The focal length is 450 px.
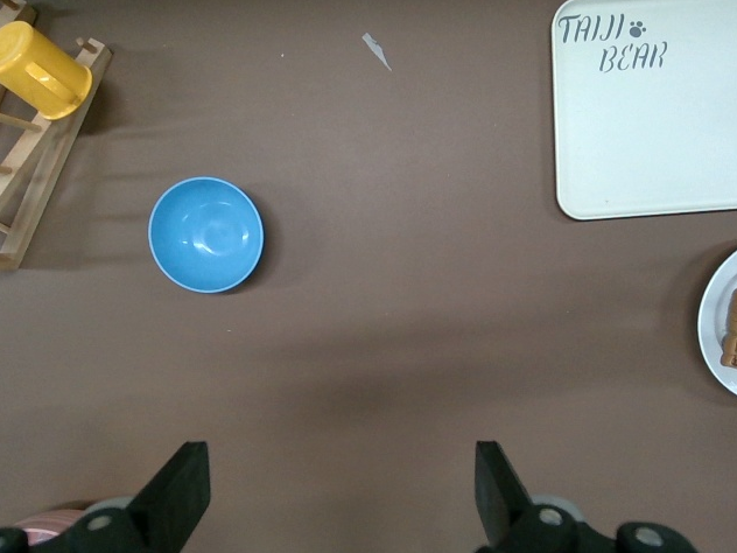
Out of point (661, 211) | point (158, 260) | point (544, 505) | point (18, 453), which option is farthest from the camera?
point (18, 453)

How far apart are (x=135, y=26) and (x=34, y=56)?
144 millimetres

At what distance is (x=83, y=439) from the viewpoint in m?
0.603

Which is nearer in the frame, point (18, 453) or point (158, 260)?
point (158, 260)

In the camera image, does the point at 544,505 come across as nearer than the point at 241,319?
Yes

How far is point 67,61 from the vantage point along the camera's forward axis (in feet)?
1.596

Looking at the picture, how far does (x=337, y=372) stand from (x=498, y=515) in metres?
0.480

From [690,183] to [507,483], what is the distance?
59.9cm

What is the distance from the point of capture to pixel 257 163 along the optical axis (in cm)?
56.7

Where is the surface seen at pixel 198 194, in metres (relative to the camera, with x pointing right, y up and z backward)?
(-0.203, 0.098, -0.542)

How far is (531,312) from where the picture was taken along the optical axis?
0.579 m

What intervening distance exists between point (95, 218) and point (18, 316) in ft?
0.550

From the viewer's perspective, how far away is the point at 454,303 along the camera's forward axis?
0.579 m

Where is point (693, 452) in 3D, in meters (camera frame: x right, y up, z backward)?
(0.433, -0.234, -0.592)

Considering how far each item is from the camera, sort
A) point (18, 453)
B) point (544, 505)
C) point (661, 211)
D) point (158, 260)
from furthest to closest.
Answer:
point (18, 453)
point (661, 211)
point (158, 260)
point (544, 505)

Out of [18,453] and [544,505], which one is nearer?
[544,505]

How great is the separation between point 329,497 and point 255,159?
0.455 meters

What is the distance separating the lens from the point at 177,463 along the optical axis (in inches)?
5.20

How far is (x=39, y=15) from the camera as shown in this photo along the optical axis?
1.824 feet

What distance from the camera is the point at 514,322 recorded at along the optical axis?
58.0 centimetres

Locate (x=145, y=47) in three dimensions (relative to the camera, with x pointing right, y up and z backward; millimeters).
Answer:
(-275, 282, -556)

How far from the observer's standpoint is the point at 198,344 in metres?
0.589

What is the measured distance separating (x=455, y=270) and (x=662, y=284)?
26.9 cm
